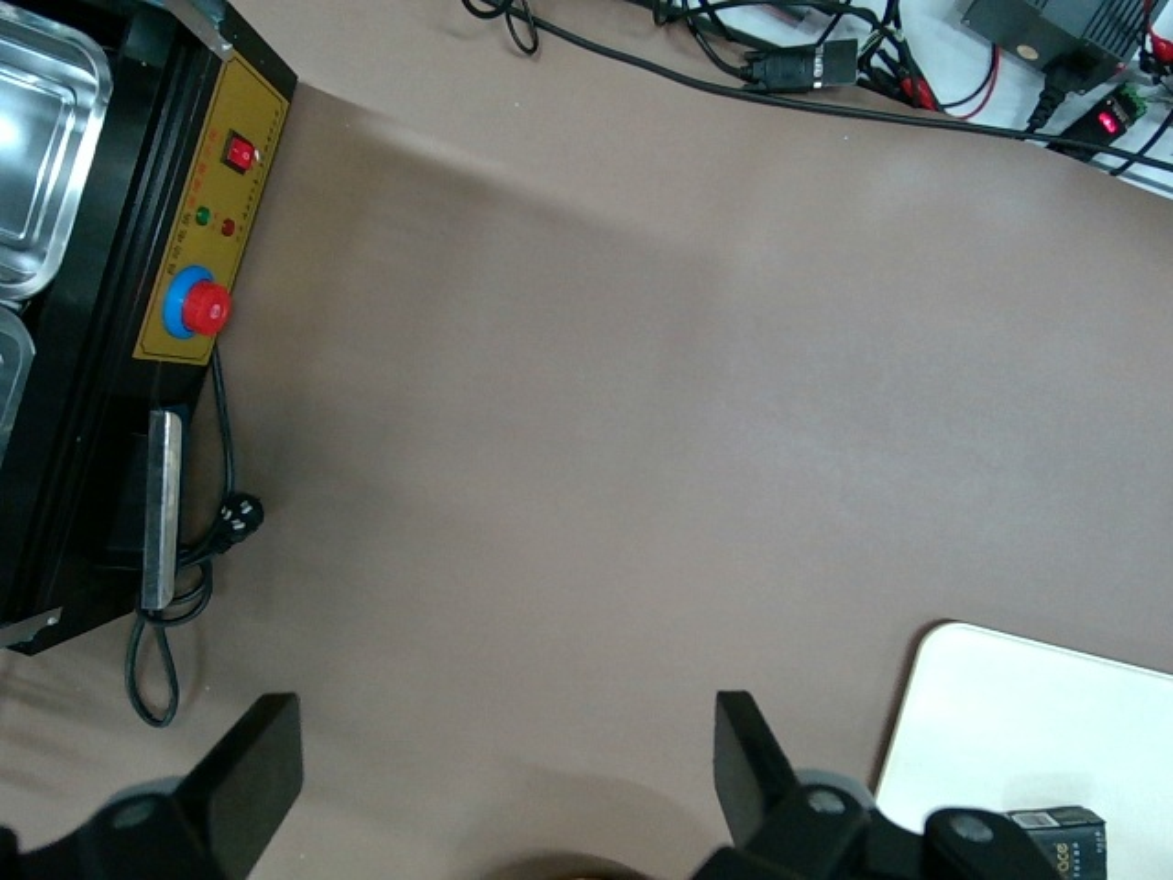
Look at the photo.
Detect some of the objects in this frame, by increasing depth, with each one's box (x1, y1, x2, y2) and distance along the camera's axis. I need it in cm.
1. clear plastic tray: [0, 306, 35, 462]; 40.4 cm
2. clear plastic tray: [0, 2, 112, 301]; 42.5 cm
3. black cable connector: [740, 38, 858, 94]; 55.3 cm
4. black power plug: [209, 493, 264, 554]; 55.9 cm
5. black cable connector: [1026, 64, 1081, 132]; 56.1 cm

